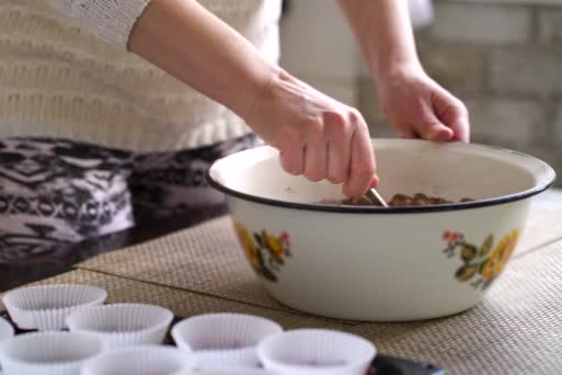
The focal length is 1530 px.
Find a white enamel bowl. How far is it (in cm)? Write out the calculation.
Pixel: (385, 238)
Endpoints: (240, 238), (526, 218)
Size in the image = sqrt((526 - 240)^2 + (238 - 218)^2) = 287 px
Real size: about 22.5 cm
Distance = focal length * real size / size in the image = 1530 * 22.5 / 287 = 119.9 cm
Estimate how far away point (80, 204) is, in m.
1.495
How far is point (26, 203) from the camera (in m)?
1.488
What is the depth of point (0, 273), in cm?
134.7
